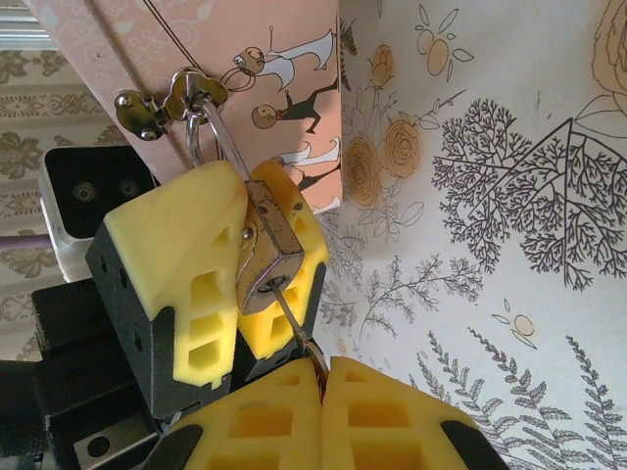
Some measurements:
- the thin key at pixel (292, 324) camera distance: 106 mm.
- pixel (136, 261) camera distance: 95 mm.
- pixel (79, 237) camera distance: 153 mm.
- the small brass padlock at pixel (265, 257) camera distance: 95 mm.
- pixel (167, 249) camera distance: 94 mm.
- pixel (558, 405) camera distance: 122 mm.
